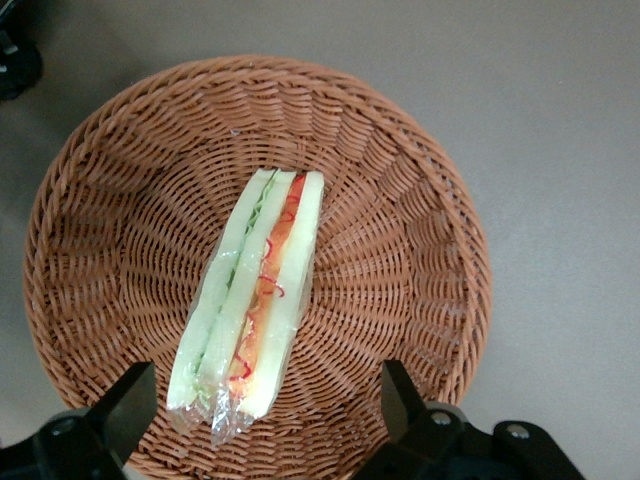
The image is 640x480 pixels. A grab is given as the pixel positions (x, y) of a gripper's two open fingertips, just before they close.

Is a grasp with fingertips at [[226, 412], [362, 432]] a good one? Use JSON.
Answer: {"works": false, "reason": "slips"}

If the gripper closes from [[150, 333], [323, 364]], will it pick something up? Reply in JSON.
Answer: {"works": true}

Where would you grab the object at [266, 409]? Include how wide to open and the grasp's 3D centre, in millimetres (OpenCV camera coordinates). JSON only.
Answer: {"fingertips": [[168, 336], [309, 354]], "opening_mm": 71, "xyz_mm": [-42, 50, 192]}

